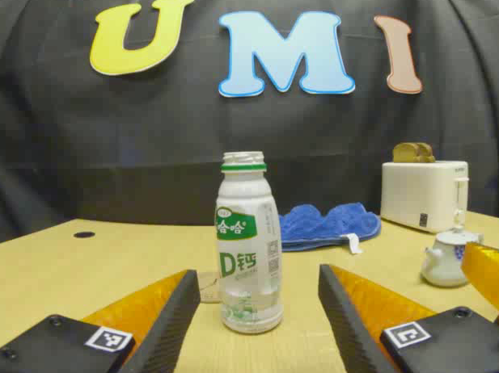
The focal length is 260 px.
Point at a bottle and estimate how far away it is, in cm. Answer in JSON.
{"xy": [246, 207], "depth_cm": 20.7}
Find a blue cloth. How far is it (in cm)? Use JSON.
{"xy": [310, 231], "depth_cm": 47.4}
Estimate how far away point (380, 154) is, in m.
0.68
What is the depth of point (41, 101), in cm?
65.8
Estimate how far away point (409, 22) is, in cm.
69.7
